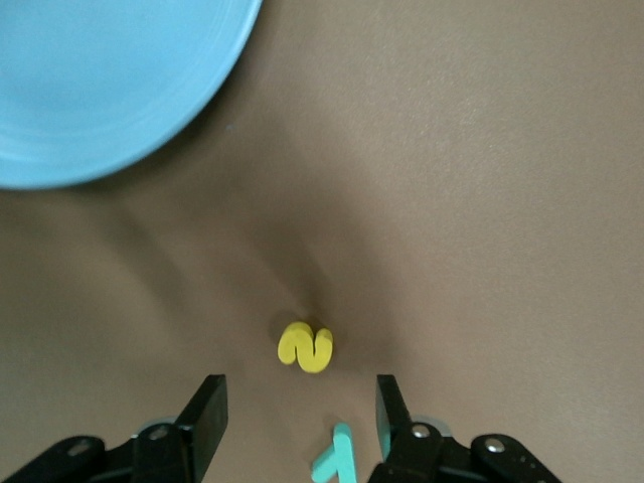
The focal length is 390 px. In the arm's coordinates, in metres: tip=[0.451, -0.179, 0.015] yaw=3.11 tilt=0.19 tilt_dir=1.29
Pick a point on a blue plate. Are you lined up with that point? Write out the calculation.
Blue plate: at (100, 90)
Where the gripper would land: (304, 371)
Error right in the picture ≈ -0.079 m
Error up in the picture ≈ 0.125 m
Picture right, in the arm's axes = (cos(yaw), sin(yaw)) = (cos(3.11), sin(3.11)) = (-1.000, 0.032)
Picture up, in the arm's axes = (-sin(yaw), cos(yaw)) = (-0.032, -1.000)
Move = error right × picture right + error up × picture up = -0.079 × (-1.000, 0.032) + 0.125 × (-0.032, -1.000) = (0.075, -0.128) m
New position = tip + move = (0.451, -0.179) + (0.075, -0.128) = (0.526, -0.307) m
Length of the move = √(0.075² + (-0.128)²) = 0.148 m
Lined up (within 0.02 m)? 0.148 ≥ 0.02, so no
